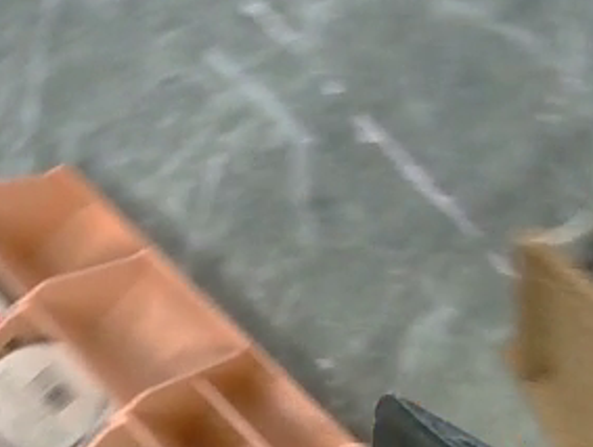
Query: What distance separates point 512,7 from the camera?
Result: Around 49.6 cm
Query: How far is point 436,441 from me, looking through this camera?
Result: Around 12.7 cm
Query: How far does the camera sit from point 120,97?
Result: Around 53.2 cm
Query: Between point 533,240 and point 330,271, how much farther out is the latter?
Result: Around 17.4 cm
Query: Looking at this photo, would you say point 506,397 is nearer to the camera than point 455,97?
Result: Yes
